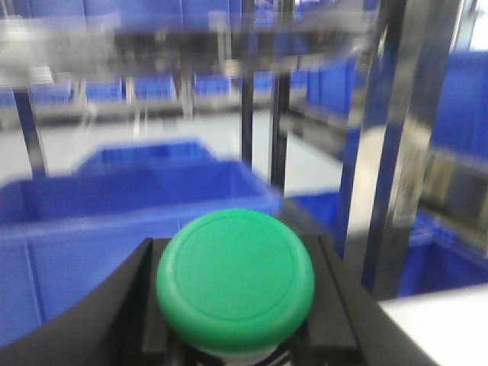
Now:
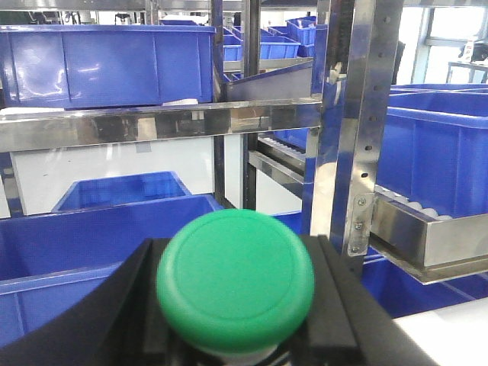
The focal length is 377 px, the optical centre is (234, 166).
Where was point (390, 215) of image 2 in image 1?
[445, 177]
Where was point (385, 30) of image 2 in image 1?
out of view
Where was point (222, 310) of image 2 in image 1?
moved
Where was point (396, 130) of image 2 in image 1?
[453, 81]
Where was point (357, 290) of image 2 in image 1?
on the gripper
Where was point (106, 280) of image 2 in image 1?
on the gripper
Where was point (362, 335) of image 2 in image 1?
on the gripper
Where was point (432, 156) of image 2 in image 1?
out of view
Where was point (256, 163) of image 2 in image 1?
[287, 130]
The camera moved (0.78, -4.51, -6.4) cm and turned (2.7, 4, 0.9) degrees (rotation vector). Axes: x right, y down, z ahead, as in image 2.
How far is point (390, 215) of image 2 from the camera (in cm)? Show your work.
Same point in image 1: (445, 177)
Lens distortion: small
Corrected for the turn = (445, 177) rotated by (-2.7, -4, -0.9) degrees = (412, 191)
Disparity in y = 191 - 215 = -24 px
Pixels from centre = 191 - 166 = 25 px
Depth = (focal length × move down - pixels from centre × move ahead) / disparity = (377 × (-4.51) - 25 × (-6.4)) / (-24) = (-1700.27 - (-160)) / (-24) = -1540.27 / (-24) = 64.2 cm
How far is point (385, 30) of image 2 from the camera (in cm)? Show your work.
Same point in image 1: out of view, so can't triangulate
Depth by eye ≈ 56.0 cm
